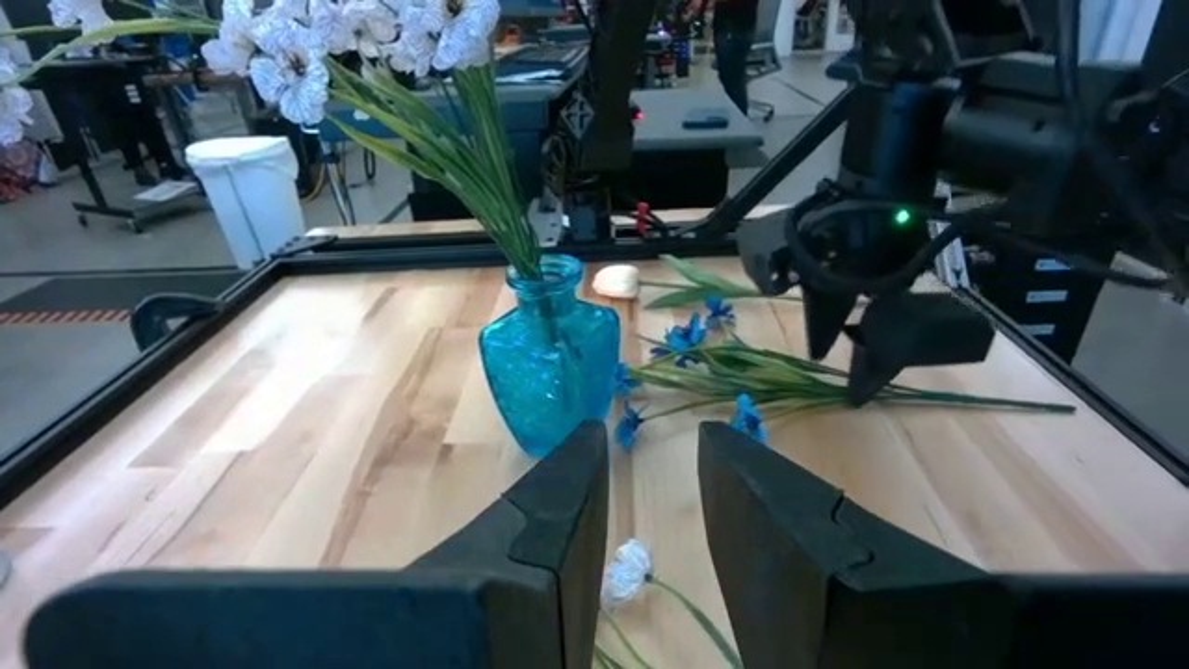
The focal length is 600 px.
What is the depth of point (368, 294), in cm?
64.7
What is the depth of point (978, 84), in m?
0.287
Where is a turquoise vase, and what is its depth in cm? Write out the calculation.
Location: (550, 342)
Opposite edges: (490, 385), (611, 309)
Apparent size = √((611 - 490)² + (385 - 309)²) = 143 px
Physical size ≈ 8.8 cm
Depth = focal length × physical size / apparent size = 600 × 8.8 / 143 = 36.9 cm
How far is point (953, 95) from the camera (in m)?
0.301
